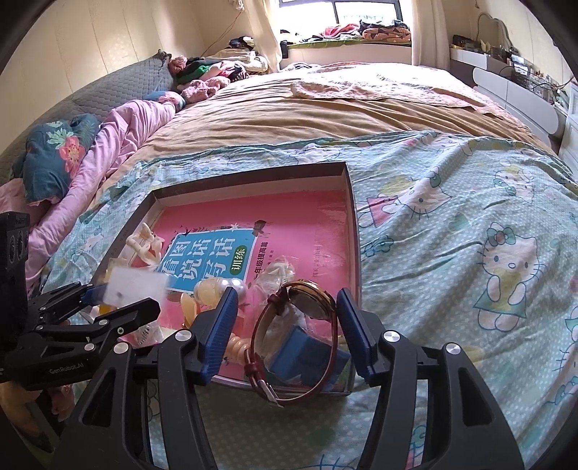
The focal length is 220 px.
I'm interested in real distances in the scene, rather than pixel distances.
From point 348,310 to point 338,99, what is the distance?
1.970ft

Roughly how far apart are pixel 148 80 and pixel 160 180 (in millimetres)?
1677

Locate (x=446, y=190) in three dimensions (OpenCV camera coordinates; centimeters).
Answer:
(19.0, -5.7, 20.9)

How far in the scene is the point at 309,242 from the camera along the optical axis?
0.705 feet

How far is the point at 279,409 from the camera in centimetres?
12.2

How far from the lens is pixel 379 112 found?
414mm

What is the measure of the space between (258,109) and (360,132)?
0.397 m

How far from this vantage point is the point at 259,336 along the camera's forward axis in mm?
127

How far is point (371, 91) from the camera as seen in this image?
1.649 feet

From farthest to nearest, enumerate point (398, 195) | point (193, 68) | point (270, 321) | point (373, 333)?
point (193, 68)
point (398, 195)
point (270, 321)
point (373, 333)

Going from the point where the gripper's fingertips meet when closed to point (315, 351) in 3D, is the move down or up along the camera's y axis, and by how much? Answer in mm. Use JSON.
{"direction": "down", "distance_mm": 23}

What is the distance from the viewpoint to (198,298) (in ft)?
0.509

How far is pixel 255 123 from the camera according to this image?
1.665ft

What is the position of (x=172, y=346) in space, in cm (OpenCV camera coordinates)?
(-4.2, 4.0, 6.6)

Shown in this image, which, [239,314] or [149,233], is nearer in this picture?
[239,314]

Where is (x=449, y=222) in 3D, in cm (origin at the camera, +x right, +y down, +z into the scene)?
(16.4, -1.6, 18.0)

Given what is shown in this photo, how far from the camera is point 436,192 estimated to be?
211mm

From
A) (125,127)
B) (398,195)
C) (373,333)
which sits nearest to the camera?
(373,333)

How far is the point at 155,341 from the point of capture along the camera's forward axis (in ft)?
0.524

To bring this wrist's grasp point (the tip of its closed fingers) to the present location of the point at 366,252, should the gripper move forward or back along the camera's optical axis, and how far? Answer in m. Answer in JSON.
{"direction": "forward", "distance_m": 0.060}

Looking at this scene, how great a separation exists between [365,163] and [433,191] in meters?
0.103

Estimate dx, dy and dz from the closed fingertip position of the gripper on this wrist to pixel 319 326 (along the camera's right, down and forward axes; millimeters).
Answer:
(19, 19, 2)

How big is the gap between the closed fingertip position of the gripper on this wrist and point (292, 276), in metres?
0.034

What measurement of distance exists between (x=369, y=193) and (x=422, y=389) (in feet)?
0.686

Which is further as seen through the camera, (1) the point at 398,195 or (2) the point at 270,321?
(1) the point at 398,195

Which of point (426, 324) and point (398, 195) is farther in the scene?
point (398, 195)

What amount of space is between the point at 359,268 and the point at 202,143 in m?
0.524
